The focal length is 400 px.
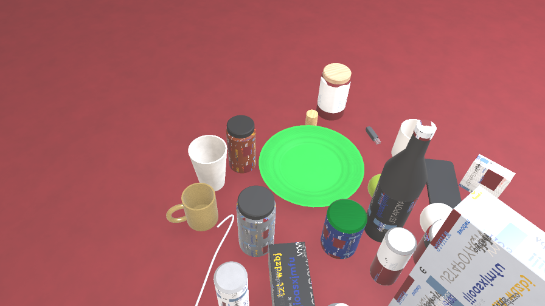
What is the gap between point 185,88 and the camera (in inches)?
44.04

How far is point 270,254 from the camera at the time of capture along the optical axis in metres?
0.722

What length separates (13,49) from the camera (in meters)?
1.215

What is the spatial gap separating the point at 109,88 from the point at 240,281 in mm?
735

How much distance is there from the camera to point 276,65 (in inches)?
47.03

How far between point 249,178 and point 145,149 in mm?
265

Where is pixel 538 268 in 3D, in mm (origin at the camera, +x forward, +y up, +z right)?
(440, -127, 290)

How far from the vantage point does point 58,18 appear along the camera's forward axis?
52.38 inches

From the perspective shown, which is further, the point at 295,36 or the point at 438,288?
the point at 295,36

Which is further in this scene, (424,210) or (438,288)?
(424,210)

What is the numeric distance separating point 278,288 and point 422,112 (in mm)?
653

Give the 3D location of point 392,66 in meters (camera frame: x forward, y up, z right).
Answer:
(1.207, 0.259, 0.360)

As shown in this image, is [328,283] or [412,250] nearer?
[412,250]

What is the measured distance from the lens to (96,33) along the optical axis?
1279 millimetres

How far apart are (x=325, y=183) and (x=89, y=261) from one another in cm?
51.3

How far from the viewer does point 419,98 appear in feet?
3.658

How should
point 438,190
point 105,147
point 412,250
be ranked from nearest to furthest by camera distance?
point 412,250
point 438,190
point 105,147

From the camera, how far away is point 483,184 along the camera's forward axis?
2.861 ft

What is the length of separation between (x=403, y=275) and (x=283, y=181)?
0.315 m

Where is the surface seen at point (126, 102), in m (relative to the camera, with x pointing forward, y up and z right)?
(1.074, 0.134, -0.388)

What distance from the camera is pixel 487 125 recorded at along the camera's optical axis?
105.1 centimetres

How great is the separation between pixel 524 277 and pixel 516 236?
4.5 centimetres

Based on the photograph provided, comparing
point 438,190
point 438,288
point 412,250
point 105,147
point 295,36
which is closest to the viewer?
point 438,288
